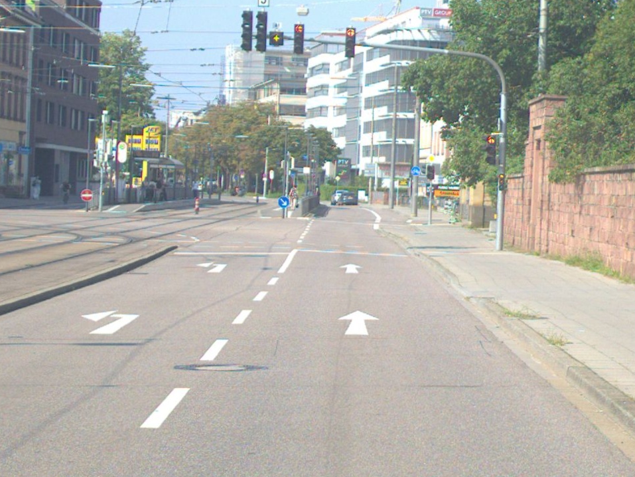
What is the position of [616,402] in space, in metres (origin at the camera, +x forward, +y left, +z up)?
(16.01, -2.11, -1.15)

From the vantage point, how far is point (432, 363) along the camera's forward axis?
20308 mm

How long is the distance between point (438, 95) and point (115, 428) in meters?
60.6

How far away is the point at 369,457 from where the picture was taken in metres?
13.0

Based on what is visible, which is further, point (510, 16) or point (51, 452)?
point (510, 16)

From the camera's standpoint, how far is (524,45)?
234 feet

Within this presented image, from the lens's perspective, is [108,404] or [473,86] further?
[473,86]

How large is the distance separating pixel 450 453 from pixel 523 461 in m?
0.63

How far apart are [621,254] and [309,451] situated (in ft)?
96.3

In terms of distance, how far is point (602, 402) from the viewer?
54.7ft

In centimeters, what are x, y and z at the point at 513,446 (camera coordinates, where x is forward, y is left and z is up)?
(1356, -117, -123)

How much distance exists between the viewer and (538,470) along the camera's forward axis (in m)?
12.4

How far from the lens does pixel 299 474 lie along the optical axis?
12.1m

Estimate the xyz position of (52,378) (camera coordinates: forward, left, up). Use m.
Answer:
(18.59, 2.15, -1.13)

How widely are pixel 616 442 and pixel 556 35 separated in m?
57.7

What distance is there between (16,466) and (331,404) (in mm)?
4149

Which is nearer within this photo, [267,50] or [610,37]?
[267,50]

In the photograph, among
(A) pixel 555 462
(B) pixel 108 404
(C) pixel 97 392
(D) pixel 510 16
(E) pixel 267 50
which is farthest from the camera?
(D) pixel 510 16

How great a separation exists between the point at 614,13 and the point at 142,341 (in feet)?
161

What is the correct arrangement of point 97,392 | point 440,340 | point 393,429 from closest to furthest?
point 393,429 < point 97,392 < point 440,340

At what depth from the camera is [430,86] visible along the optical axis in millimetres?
74890

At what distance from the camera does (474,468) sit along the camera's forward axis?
40.7 ft

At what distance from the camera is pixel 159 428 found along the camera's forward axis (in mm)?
14573
